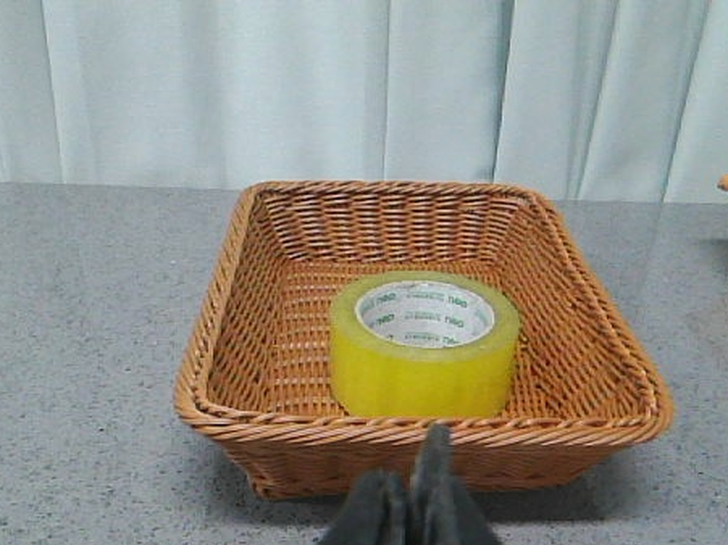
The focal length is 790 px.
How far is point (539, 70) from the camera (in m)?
0.78
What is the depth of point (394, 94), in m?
0.79
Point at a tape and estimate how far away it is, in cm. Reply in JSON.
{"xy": [431, 363], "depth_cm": 42.2}
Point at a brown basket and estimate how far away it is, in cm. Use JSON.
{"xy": [588, 399], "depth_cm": 45.6}
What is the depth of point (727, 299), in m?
0.66
